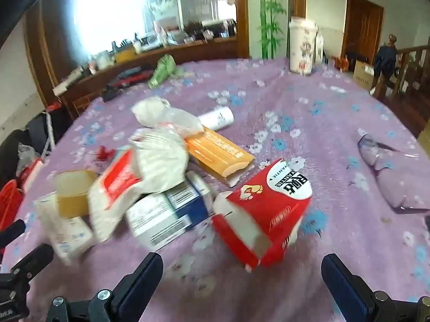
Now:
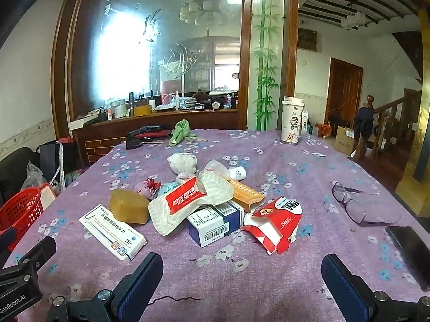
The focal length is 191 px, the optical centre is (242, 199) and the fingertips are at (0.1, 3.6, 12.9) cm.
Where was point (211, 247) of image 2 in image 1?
[165, 253]
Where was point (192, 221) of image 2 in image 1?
[130, 220]
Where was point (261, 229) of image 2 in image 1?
[236, 230]
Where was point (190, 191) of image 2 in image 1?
[125, 173]
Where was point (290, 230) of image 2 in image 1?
[287, 229]
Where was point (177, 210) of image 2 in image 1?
[113, 201]
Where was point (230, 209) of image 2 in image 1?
[188, 193]
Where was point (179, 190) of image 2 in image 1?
[115, 171]
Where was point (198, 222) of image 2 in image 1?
[137, 222]
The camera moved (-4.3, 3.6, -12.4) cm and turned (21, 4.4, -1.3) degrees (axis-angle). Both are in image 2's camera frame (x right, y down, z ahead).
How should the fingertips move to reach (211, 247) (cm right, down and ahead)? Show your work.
In image 1: (165, 253)
Lens distortion: small
Without the rotation = (165, 253) rotated by (-21, -4.4, 1.3) degrees = (127, 344)
Shift in y = 344 − 247 = 97 px
Pixels from centre = 344 − 199 = 145 px
Depth = (focal length × move down − pixels from centre × move ahead) / shift = (191 × 3.6 − 145 × (-12.4)) / 97 = (687.6 − (-1798)) / 97 = 2485.6 / 97 = 25.6 cm
Right of the camera ≈ -4.3 cm
Down from the camera ≈ 6.8 cm
Offset = (right, down, depth) − fingertips = (-4.3, 6.8, 25.6) − (0.1, 3.6, 12.9) = (-4.4, 3.2, 12.7) cm
Between the fingers? no
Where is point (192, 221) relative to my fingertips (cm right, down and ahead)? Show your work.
In image 1: (130, 220)
Lens distortion: too large to triangulate
Depth by eye ≈ 24.7 cm
Right of the camera ≈ -6.7 cm
Down from the camera ≈ 3.0 cm
Offset = (right, down, depth) − fingertips = (-6.7, 3.0, 24.7) − (0.1, 3.6, 12.9) = (-6.8, -0.6, 11.8) cm
Between the fingers? no
